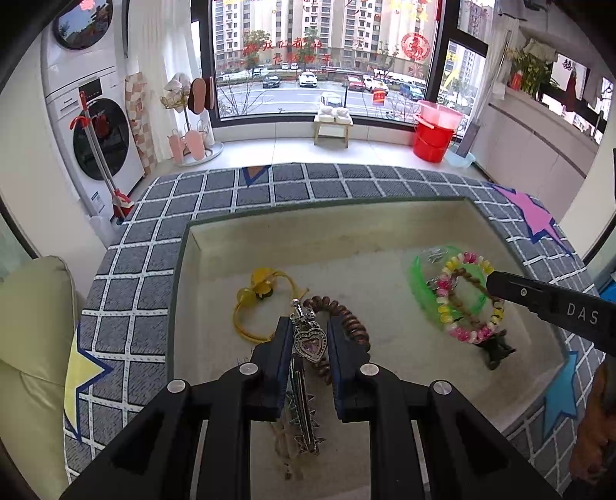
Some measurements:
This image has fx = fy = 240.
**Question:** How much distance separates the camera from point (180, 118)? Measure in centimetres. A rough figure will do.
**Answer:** 127 cm

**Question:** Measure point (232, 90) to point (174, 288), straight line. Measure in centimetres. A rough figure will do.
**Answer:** 191 cm

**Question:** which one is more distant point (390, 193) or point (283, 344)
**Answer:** point (390, 193)

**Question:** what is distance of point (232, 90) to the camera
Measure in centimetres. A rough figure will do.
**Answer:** 140 cm

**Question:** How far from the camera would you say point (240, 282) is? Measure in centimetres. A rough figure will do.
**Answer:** 18 cm

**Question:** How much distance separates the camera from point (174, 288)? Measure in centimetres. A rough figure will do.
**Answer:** 14 cm

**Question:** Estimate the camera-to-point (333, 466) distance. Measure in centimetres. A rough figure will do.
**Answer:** 10 cm

